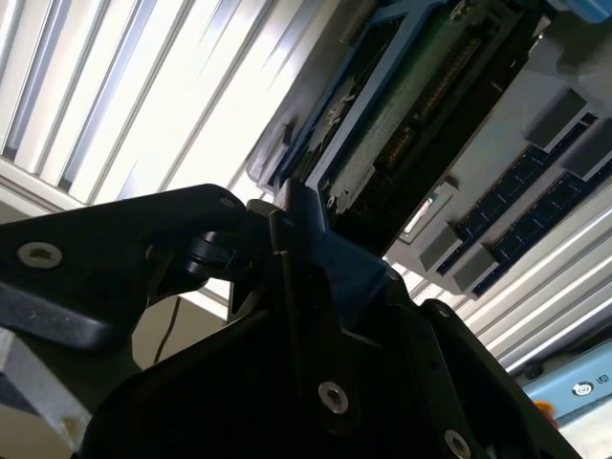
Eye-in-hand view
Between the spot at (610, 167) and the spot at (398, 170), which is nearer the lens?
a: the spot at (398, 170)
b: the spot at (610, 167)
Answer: a
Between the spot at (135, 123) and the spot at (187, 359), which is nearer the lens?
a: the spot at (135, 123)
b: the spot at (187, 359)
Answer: b
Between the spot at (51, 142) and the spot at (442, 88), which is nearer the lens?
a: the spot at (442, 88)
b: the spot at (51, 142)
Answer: a
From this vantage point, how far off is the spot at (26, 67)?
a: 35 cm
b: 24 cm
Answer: b
